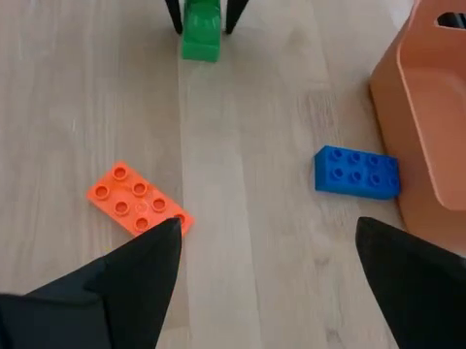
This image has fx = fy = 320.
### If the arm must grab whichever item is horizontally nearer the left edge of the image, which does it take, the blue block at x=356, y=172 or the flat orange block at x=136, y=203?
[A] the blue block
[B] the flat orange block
B

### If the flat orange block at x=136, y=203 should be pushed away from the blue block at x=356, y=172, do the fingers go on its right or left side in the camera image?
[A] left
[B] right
B

